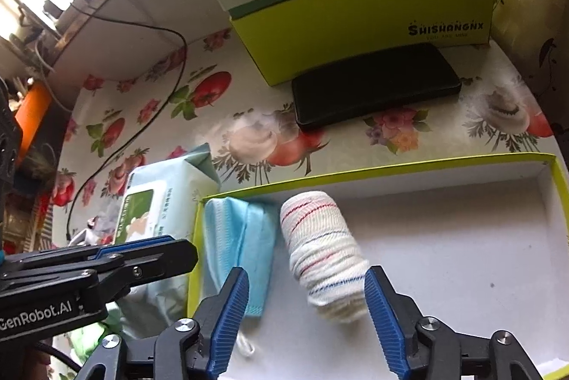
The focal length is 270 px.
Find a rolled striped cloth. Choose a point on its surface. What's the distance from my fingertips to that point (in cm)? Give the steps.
Where the fingertips would meet: at (307, 277), depth ~ 12.9 cm
Rolled striped cloth: at (323, 252), depth ~ 14.7 cm
Ahead = object depth - fingertip depth = 14.7 - 12.9 = 1.8 cm
Right of the fingertips ~ 0.9 cm
Down from the fingertips ~ -1.0 cm
Total distance = sqrt(ahead**2 + right**2 + down**2) = sqrt(1.8**2 + 0.9**2 + (-1.0)**2) = 2.2 cm
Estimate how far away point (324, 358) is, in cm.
16.2
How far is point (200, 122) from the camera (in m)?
0.30
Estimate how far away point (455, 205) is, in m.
0.17
